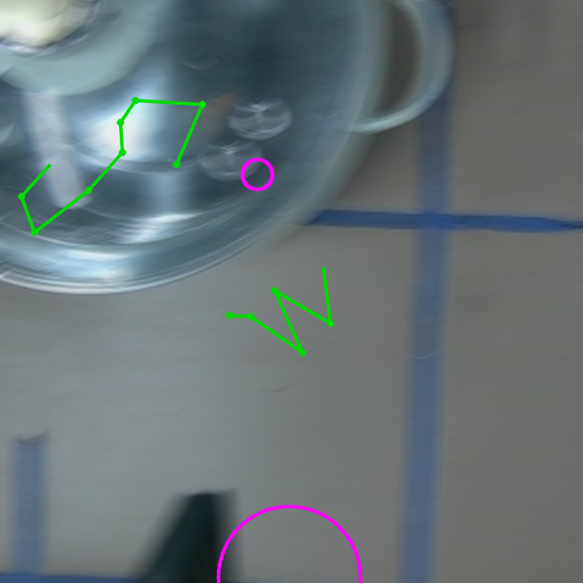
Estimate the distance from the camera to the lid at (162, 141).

16 in

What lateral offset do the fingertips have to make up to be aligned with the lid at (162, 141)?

5 in left

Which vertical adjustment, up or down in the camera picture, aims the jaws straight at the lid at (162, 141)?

Up

